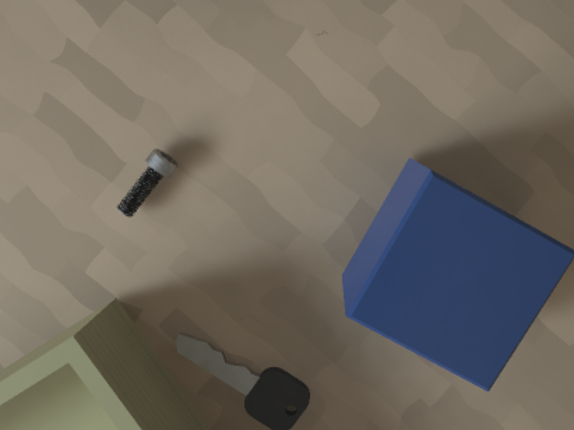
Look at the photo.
Operator: Can you tell how far the cube located at column 451, row 275 is from the camera?
Robot: About 16.3 cm.
Operator: distance from camera to the key located at column 256, row 387?
Robot: About 21.6 cm.
Operator: How far does the bolt located at column 147, row 180 lie from the point of view of this shot?
Robot: About 20.2 cm.
Operator: The spot at pixel column 345, row 300 — depth?
Robot: About 17.9 cm.
Operator: How far is the spot at pixel column 14, row 416 from where the picture was taken?
Robot: About 22.3 cm.
Operator: Find the real distance, not the image one, between the cube located at column 451, row 275 and the bolt located at column 147, row 180.
Robot: About 9.9 cm.
Operator: What distance is there between the key located at column 256, row 387 and the spot at pixel column 345, row 300?
Robot: About 5.7 cm.
Operator: Quick sanity check: the spot at pixel column 145, row 313 more than 51 cm out from the camera?
Robot: No.
